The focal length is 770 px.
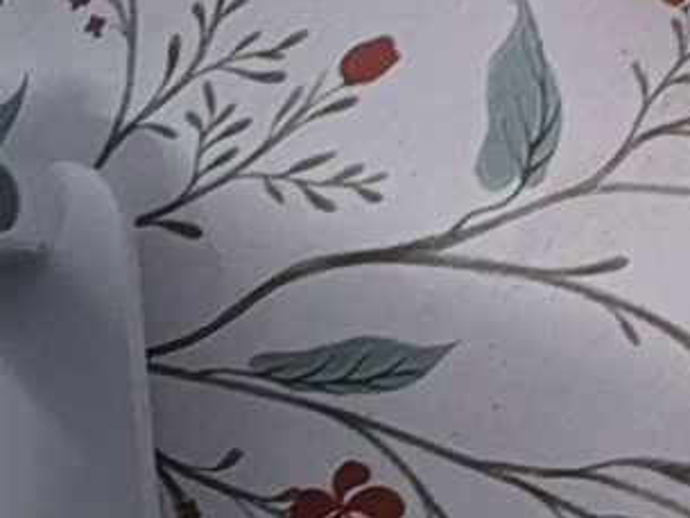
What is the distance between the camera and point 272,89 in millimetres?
115

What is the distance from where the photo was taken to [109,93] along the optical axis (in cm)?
11.9

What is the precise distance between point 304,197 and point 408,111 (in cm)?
2.0

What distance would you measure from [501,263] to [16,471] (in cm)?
7.7

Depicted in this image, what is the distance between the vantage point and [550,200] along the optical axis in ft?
0.356

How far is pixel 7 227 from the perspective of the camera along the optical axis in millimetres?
91

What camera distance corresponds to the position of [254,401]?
11.2 centimetres

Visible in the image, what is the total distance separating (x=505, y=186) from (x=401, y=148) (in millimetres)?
16

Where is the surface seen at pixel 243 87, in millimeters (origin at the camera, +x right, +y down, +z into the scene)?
(-15, -26, 116)

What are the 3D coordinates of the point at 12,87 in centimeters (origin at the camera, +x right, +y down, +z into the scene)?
(-5.6, -3.0, 12.2)

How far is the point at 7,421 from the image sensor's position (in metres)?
0.105

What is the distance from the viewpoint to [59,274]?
0.104 meters

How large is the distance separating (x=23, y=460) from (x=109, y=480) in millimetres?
15

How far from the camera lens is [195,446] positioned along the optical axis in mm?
112

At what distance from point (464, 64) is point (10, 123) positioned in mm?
75

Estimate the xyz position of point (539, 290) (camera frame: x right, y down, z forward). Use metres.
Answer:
(0.028, 0.004, 0.108)

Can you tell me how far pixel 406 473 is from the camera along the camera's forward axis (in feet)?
0.354

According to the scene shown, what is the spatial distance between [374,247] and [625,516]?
5.4 centimetres
